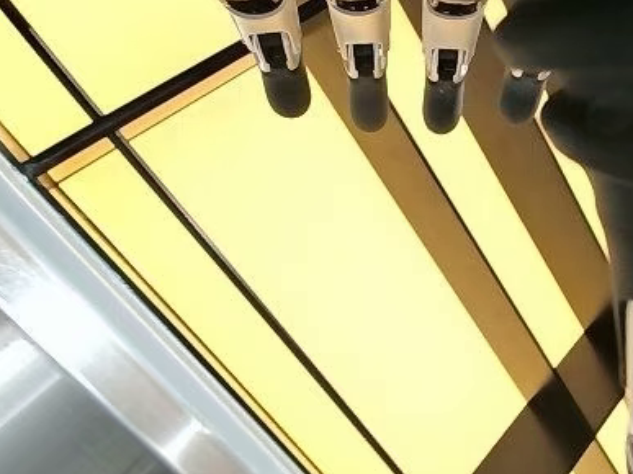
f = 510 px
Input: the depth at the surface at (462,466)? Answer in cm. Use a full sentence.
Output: In this image, the depth of the surface at (462,466) is roughly 71.1 centimeters.
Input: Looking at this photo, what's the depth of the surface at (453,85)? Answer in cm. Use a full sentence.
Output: The range from the camera to the surface at (453,85) is 16.8 centimeters.
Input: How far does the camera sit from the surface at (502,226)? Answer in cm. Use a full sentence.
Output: The surface at (502,226) lies at roughly 76.0 centimeters from the camera.
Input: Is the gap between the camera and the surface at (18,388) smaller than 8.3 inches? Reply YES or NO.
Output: NO
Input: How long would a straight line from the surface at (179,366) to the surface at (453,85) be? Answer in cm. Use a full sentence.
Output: The direct distance between the surface at (179,366) and the surface at (453,85) works out to 29.5 centimeters.
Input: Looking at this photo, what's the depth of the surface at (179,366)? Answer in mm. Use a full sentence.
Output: The z-distance from the camera to the surface at (179,366) is 384 millimeters.
